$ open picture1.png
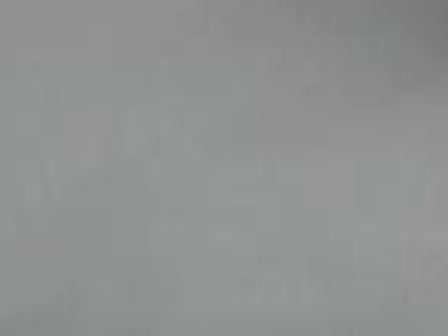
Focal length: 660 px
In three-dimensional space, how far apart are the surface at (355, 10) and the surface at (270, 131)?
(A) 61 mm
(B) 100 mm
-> B
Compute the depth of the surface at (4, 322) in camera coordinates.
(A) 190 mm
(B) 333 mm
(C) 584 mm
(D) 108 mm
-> A
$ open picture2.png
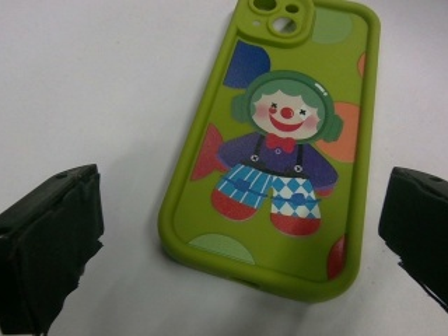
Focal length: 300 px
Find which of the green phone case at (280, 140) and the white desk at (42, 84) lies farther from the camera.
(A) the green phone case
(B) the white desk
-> B
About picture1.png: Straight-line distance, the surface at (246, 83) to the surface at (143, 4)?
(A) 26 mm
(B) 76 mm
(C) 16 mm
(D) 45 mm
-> B
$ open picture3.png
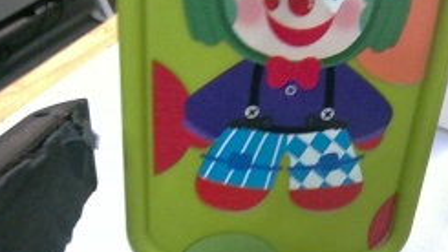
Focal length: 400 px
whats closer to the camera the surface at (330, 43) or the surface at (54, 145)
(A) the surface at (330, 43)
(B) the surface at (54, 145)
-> A
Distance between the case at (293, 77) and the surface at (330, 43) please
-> 10 mm
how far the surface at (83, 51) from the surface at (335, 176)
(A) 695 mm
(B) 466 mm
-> B
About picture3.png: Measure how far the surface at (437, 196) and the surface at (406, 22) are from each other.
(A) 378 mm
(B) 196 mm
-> B
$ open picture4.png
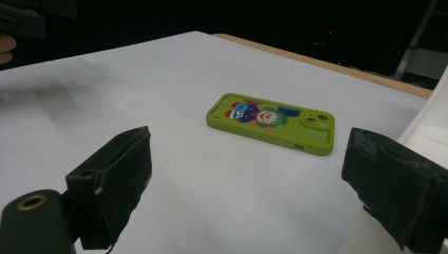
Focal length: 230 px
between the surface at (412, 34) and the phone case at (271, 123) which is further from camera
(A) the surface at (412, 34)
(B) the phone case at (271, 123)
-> A
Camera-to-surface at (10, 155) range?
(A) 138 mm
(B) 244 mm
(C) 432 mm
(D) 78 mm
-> B
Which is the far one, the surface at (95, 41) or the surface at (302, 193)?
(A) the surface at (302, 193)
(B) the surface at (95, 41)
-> B
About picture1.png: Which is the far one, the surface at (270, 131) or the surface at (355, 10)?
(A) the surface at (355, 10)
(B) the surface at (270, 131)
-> A
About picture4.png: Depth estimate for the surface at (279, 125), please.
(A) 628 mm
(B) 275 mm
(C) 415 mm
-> B
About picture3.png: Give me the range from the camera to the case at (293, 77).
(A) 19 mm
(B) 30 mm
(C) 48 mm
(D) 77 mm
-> D
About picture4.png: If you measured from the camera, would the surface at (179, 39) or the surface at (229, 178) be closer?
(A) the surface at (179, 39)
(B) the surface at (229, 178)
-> B
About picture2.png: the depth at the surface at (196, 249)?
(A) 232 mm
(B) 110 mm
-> B
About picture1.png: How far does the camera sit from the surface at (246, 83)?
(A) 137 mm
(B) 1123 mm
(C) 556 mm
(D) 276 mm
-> D
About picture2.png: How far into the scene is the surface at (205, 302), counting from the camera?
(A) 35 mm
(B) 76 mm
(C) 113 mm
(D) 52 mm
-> C
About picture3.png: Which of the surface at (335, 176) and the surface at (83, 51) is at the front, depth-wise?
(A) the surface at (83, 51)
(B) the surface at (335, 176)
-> B
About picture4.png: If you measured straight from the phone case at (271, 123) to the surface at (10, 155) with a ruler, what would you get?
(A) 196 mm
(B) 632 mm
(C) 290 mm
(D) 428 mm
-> C
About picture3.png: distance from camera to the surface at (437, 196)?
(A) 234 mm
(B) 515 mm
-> A
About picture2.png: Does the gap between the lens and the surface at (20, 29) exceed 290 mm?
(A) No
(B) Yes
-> A
